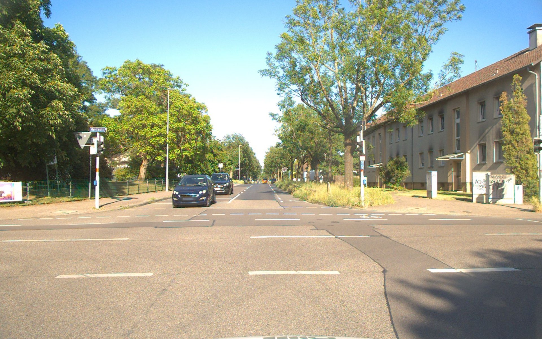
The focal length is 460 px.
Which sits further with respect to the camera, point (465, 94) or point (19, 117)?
point (465, 94)

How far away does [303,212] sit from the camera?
59.1ft

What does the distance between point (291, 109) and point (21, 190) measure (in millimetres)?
36899

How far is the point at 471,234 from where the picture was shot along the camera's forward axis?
1133cm

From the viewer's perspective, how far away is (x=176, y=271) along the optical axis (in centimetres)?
737

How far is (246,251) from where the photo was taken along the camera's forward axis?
353 inches

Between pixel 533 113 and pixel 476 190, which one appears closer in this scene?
pixel 476 190

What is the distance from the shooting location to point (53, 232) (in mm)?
12247

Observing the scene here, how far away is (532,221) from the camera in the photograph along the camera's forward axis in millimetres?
14485

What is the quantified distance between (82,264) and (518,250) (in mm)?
8203

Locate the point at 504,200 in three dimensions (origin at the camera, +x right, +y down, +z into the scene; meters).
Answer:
(11.02, 1.53, 21.89)

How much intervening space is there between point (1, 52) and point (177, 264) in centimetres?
1486

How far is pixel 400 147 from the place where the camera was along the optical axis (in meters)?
46.6

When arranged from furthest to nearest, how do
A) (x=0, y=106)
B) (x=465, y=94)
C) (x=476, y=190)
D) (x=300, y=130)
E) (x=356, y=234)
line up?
(x=300, y=130), (x=465, y=94), (x=476, y=190), (x=0, y=106), (x=356, y=234)

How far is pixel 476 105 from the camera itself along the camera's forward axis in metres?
32.3

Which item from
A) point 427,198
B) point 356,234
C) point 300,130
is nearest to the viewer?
point 356,234

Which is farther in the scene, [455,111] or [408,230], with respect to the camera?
[455,111]

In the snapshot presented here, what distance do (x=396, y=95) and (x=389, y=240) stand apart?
556 inches

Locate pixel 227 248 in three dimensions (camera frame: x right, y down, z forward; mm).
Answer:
(-981, 1595, 9328)

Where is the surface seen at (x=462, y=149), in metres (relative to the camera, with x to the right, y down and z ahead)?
(13.82, -1.20, 33.74)

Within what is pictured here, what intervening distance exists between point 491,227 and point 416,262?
5996mm

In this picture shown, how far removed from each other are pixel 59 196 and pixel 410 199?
59.8 feet

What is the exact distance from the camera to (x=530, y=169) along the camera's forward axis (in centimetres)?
2174
